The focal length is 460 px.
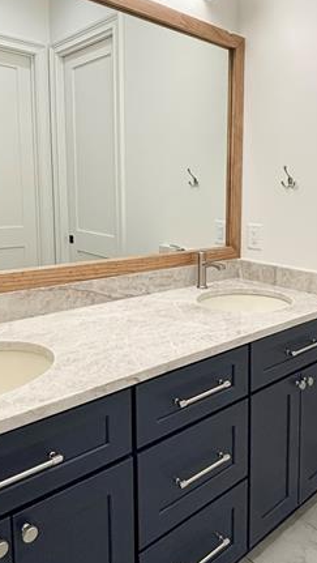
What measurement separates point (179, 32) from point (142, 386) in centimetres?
142

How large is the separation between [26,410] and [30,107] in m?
1.00

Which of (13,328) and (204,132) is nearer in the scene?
(13,328)

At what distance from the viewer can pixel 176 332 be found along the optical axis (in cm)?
135

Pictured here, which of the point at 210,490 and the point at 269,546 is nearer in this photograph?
the point at 210,490

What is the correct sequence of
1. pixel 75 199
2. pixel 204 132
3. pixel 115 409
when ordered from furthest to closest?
pixel 204 132 > pixel 75 199 > pixel 115 409

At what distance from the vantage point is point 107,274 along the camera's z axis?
167cm

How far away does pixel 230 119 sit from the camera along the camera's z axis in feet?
6.71

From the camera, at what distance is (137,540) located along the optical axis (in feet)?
3.69

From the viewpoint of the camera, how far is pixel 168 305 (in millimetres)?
1663

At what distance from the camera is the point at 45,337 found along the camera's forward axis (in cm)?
127

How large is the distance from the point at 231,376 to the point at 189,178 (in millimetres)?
952

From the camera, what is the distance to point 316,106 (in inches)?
70.9

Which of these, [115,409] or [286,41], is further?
[286,41]

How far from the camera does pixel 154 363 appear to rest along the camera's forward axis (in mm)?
1097

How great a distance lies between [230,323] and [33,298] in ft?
2.05

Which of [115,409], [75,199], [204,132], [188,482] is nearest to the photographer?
[115,409]

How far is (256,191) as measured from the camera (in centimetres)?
205

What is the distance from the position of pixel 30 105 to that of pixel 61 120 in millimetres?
119

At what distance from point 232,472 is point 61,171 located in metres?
1.09

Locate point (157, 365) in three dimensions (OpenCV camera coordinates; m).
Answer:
(0.00, 0.20, 1.09)

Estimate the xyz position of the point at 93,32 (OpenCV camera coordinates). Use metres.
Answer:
(-0.22, -0.85, 1.57)

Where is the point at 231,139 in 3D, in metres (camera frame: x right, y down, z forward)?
(0.32, -0.63, 2.06)
